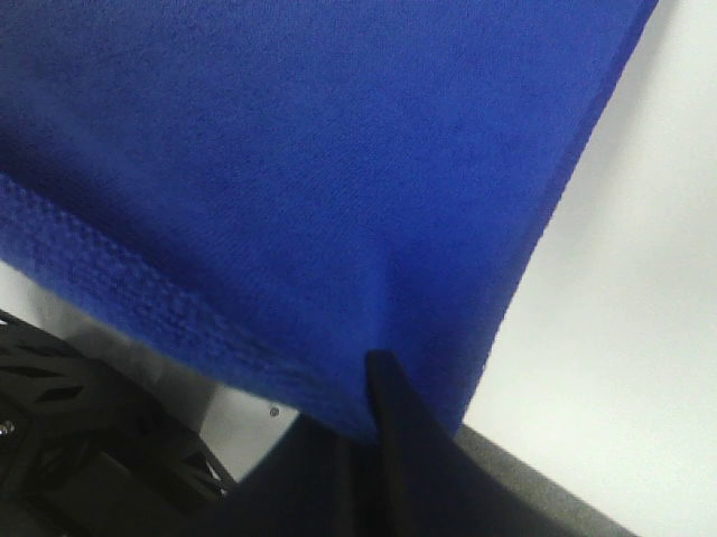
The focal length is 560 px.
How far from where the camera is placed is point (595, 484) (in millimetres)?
305

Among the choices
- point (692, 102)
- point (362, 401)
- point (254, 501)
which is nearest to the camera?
point (254, 501)

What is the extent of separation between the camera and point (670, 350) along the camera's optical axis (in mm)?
292

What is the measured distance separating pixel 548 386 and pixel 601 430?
0.035 metres

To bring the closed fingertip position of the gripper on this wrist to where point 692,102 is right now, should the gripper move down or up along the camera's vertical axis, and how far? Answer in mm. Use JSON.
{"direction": "up", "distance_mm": 104}

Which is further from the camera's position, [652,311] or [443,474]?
[652,311]

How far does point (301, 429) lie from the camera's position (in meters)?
0.087

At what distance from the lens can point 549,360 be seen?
305mm

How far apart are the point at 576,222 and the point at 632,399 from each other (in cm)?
9.8

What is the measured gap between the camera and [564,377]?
30.4 centimetres

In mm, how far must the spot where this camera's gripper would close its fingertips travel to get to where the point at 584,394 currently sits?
223

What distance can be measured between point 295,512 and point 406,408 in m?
0.032

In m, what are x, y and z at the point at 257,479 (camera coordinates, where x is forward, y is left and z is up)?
(0.073, 0.013, -0.030)

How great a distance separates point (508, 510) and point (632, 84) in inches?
10.89

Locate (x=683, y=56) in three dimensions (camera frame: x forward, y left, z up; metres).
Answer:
(0.281, -0.161, 0.096)

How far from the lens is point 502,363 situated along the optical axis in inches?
12.21

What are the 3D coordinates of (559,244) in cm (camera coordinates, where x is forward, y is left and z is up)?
(29.9, -10.7, 0.3)

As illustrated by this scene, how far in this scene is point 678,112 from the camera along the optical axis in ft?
0.929

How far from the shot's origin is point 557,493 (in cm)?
31.2

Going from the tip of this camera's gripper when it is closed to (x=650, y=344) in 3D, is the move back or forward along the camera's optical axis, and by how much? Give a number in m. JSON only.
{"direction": "forward", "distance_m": 0.173}

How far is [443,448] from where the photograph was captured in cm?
8.1

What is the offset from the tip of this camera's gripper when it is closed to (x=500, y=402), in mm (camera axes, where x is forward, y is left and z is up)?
(192, -78, -54)

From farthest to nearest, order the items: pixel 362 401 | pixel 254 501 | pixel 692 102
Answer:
pixel 692 102 > pixel 362 401 > pixel 254 501

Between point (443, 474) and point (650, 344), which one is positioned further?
point (650, 344)

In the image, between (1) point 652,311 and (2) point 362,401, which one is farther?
(1) point 652,311

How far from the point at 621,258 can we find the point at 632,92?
85 mm
